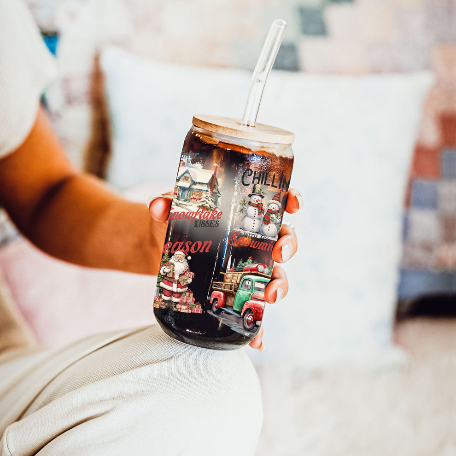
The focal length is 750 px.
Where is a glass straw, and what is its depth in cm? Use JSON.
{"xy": [262, 72], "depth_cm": 49.7}
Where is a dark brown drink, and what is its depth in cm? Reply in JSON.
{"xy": [223, 231], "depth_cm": 48.4}
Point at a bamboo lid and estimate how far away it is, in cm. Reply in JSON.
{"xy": [242, 131], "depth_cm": 46.5}
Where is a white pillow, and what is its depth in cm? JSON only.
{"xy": [324, 175], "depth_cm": 84.3}
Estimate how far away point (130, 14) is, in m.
0.946
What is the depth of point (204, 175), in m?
0.481
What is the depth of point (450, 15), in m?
0.941
